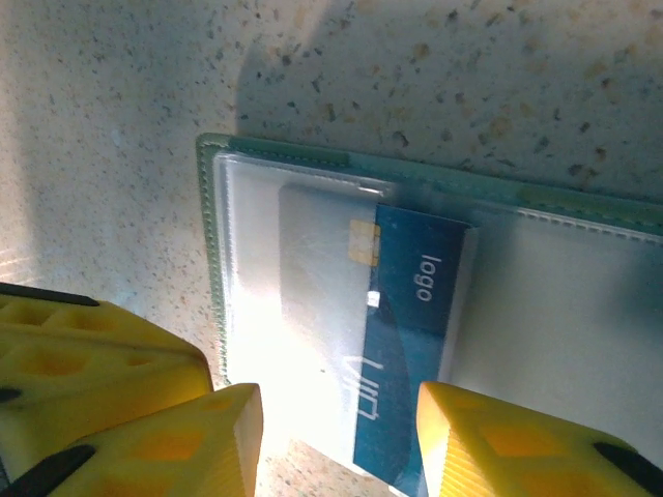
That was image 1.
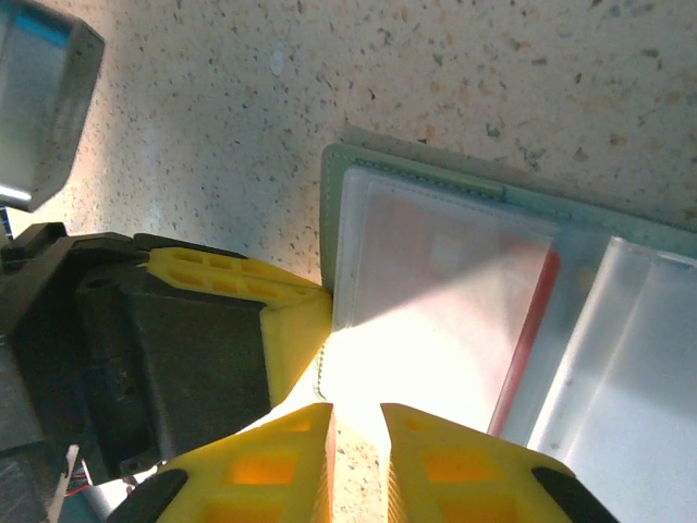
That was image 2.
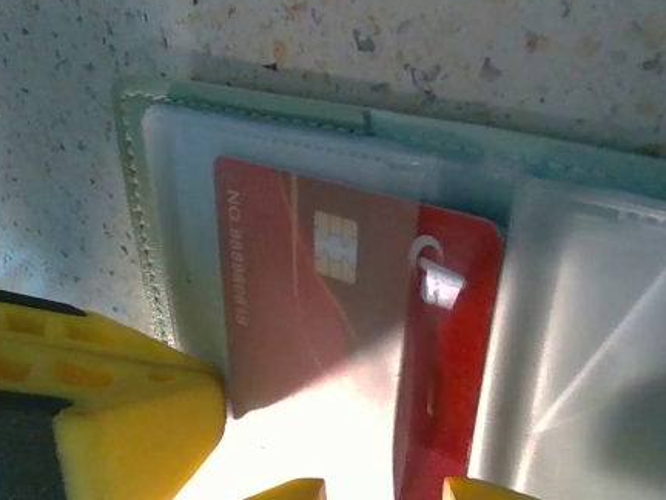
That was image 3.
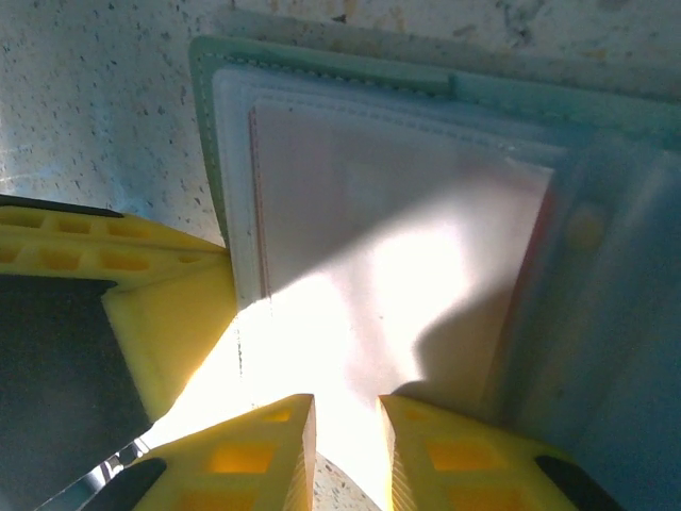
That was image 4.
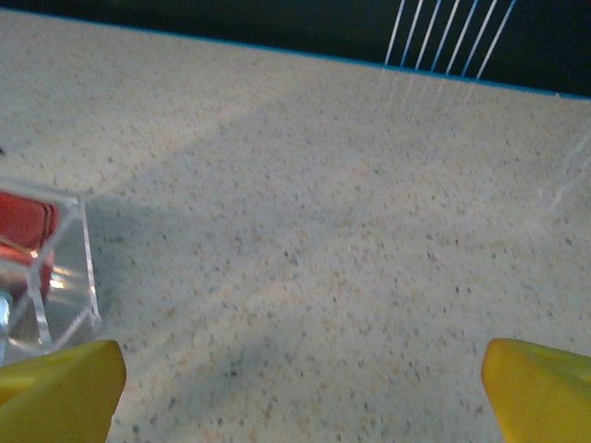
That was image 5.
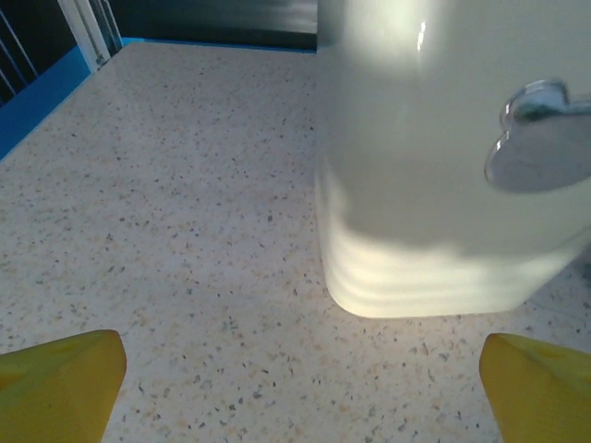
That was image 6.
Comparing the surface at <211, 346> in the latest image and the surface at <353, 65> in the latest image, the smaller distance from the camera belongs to the surface at <353, 65> in the latest image.
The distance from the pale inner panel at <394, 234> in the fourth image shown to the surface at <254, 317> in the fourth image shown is 0.05 meters.
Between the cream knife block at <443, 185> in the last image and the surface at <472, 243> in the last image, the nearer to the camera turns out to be the cream knife block at <443, 185> in the last image.
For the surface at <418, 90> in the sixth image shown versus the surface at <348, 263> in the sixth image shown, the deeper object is the surface at <348, 263> in the sixth image shown.
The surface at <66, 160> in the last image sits 0.28 meters from the camera.
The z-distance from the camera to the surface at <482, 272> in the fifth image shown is 0.22 meters.
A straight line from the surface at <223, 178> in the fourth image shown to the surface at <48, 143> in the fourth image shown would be 0.14 meters long.
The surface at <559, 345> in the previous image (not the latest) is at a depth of 0.19 meters.
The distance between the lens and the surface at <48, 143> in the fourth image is 0.18 meters.
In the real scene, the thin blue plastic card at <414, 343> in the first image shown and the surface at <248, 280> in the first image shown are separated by 0.06 meters, point to point.
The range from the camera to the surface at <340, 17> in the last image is 0.10 meters.
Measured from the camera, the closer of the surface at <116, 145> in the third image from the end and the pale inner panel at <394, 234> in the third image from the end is the pale inner panel at <394, 234> in the third image from the end.
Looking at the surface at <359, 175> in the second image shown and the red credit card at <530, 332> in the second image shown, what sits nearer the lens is the red credit card at <530, 332> in the second image shown.
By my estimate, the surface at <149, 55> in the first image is 0.15 meters from the camera.
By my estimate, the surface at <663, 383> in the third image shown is 0.07 meters from the camera.
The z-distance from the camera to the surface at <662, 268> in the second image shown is 0.08 meters.
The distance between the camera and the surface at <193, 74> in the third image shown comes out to 0.12 meters.
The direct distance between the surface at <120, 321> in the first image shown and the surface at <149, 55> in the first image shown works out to 0.10 meters.
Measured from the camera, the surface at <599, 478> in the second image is 0.10 meters away.
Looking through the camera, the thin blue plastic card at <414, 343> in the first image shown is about 0.10 meters away.
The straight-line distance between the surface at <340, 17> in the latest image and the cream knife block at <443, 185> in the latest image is 0.06 meters.
